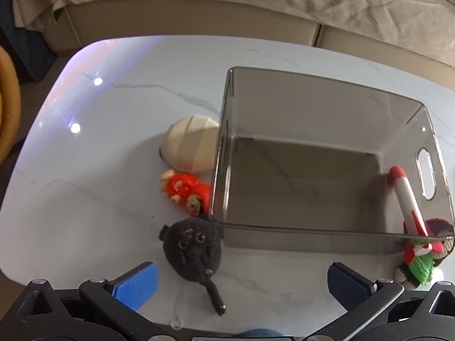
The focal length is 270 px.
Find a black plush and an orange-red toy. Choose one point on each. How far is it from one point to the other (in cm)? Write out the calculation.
Black plush: pixel (192, 249), depth ≈ 25.7 cm
Orange-red toy: pixel (186, 192), depth ≈ 35.7 cm
Offset across the image ≈ 6.4 cm
Depth offset = 35.7 - 25.7 = 10.0 cm
Distance = √(offset across the image² + depth offset²) = √(6.4² + 10.0²) = 11.9 cm
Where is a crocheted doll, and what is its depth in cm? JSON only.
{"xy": [424, 260], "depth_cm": 31.3}
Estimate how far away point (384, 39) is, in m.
0.758
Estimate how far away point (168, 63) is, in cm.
49.8
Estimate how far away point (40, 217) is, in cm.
37.4
